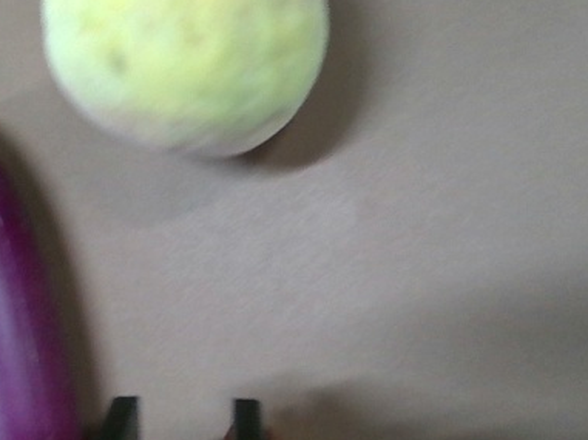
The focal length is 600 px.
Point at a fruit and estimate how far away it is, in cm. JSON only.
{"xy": [184, 2], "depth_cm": 14.1}
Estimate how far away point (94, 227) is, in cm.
22.6
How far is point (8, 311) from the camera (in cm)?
20.1
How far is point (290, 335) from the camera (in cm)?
19.5
